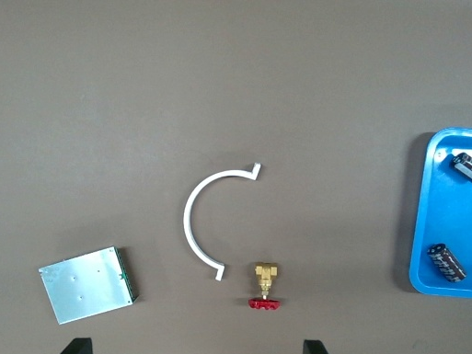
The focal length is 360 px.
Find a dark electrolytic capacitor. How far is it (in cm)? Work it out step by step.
Pixel: (443, 257)
Endpoints: (433, 246), (460, 280)
Span in the image = √((460 - 433)² + (280 - 246)²) = 43 px
Real span ≈ 6.9 cm
Depth = focal length · real span / span in the image = 360 · 6.9 / 43 = 57.8 cm
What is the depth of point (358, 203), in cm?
58.5
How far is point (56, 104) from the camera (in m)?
0.575
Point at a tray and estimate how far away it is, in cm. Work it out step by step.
Pixel: (463, 213)
Endpoints: (460, 128), (460, 296)
Span in the image = 296 - 128 = 168 px
Real span ≈ 26.4 cm
Depth = focal length · real span / span in the image = 360 · 26.4 / 168 = 56.6 cm
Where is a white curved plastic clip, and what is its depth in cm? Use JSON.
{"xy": [250, 175], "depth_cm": 55.7}
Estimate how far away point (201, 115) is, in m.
0.574
